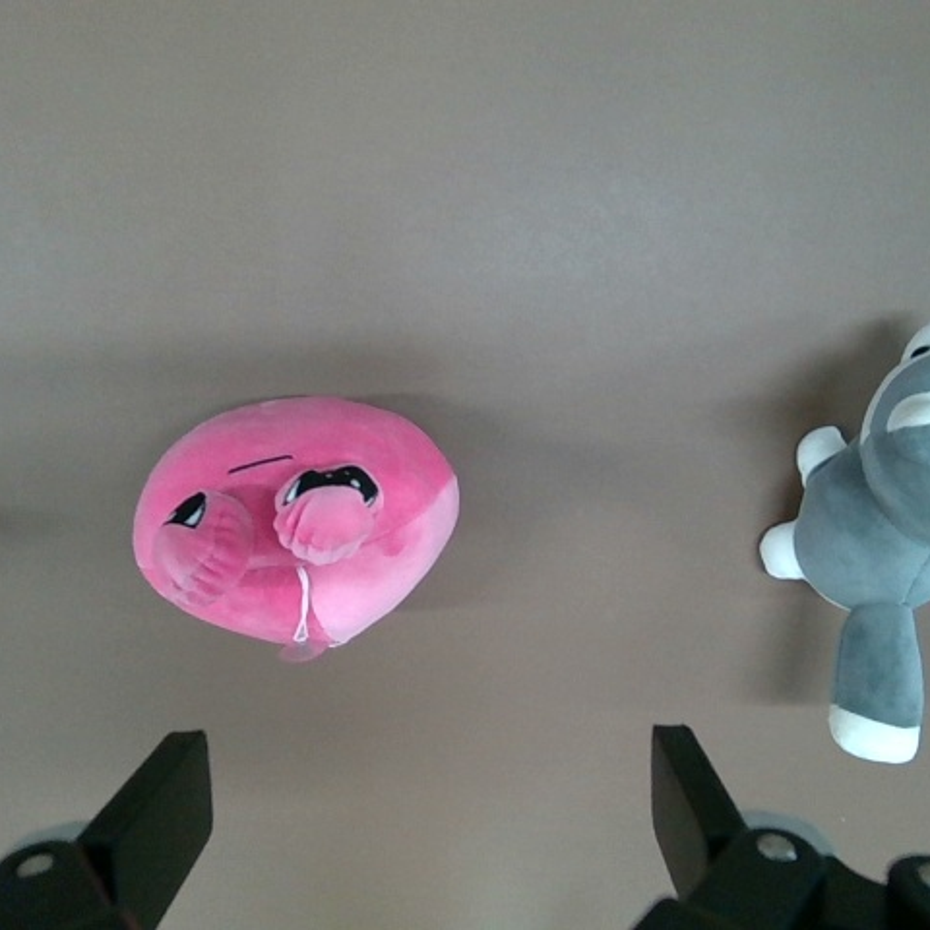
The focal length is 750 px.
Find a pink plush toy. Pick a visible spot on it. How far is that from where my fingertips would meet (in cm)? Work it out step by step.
Where the fingertips would meet: at (431, 741), depth ≈ 16.4 cm
Pink plush toy: at (293, 518), depth ≈ 33.7 cm
Ahead = object depth - fingertip depth = 33.7 - 16.4 = 17.3 cm
Right of the fingertips ≈ -7.3 cm
Down from the fingertips ≈ -3.7 cm
Straight-line distance = √(ahead² + right² + down²) = √(17.3² + (-7.3)² + (-3.7)²) = 19.1 cm
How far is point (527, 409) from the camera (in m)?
0.514
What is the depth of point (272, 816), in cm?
58.0
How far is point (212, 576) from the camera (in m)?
0.333
